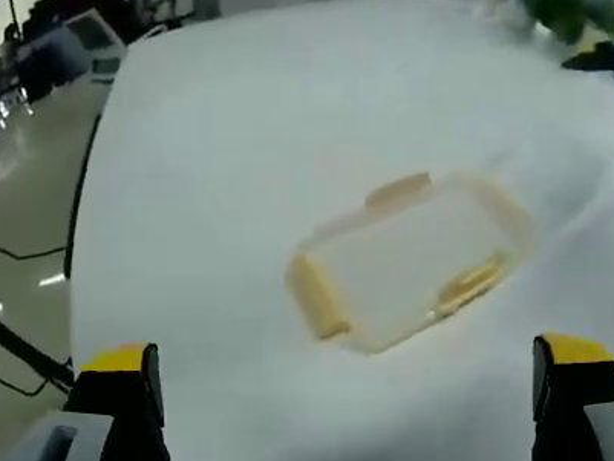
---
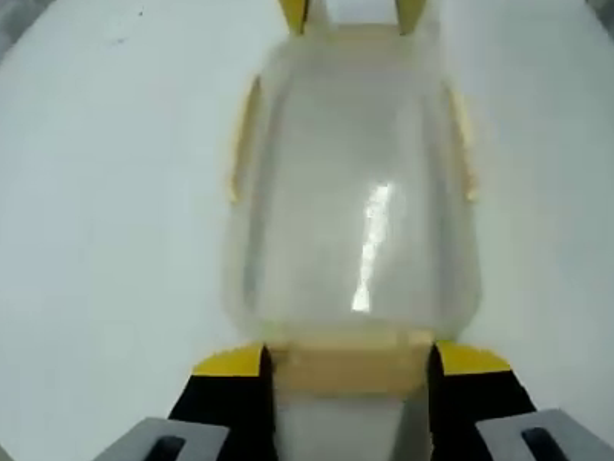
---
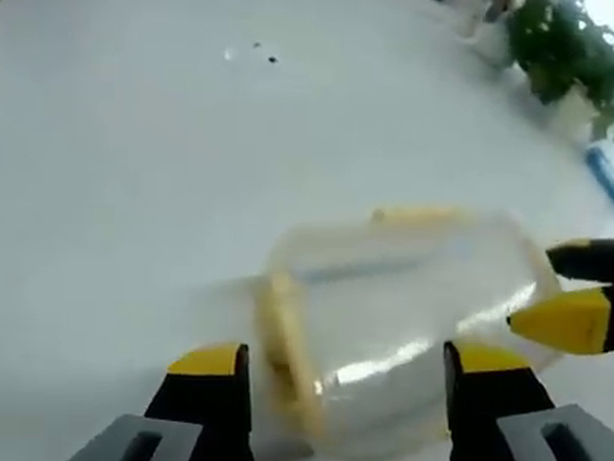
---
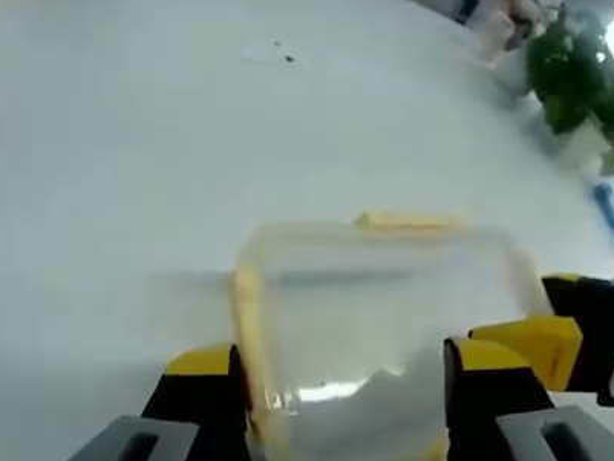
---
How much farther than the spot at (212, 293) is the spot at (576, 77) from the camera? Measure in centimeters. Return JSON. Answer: {"answer_cm": 21.0}
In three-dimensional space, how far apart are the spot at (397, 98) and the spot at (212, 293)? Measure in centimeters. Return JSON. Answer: {"answer_cm": 31.7}
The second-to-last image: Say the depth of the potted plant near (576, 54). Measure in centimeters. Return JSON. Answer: {"answer_cm": 36.1}
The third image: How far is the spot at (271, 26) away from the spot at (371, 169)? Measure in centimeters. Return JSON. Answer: {"answer_cm": 26.2}
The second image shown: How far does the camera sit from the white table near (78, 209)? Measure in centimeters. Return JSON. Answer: {"answer_cm": 20.1}
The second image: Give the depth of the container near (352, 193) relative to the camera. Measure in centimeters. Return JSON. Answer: {"answer_cm": 16.8}
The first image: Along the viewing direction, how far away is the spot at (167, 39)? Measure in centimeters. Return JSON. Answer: {"answer_cm": 71.0}
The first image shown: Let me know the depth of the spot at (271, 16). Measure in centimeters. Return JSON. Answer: {"answer_cm": 74.8}
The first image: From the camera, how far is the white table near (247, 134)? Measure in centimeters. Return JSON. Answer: {"answer_cm": 35.7}
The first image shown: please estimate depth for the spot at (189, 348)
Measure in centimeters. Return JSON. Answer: {"answer_cm": 20.5}
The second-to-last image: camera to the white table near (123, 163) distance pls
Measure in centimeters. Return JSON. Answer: {"answer_cm": 20.8}
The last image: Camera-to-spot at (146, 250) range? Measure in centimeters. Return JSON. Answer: {"answer_cm": 17.5}
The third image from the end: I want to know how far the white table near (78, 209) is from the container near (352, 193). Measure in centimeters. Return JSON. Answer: {"answer_cm": 20.0}
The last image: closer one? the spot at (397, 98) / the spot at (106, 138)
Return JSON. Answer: {"answer": "spot at (106, 138)"}
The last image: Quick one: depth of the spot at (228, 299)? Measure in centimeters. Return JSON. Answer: {"answer_cm": 17.8}
